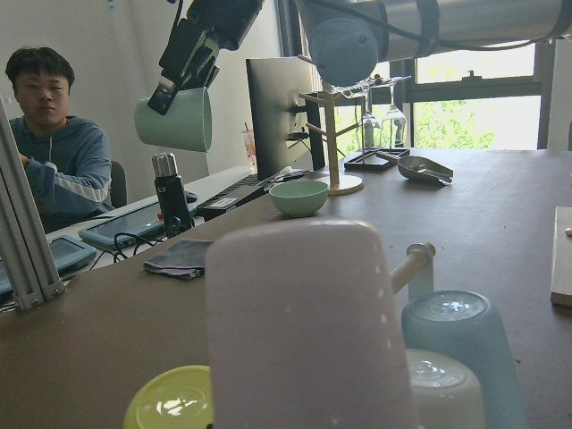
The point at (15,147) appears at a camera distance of 61.0 cm.
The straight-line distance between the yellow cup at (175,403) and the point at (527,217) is 75.8 cm.
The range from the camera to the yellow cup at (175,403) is 20.2 cm.
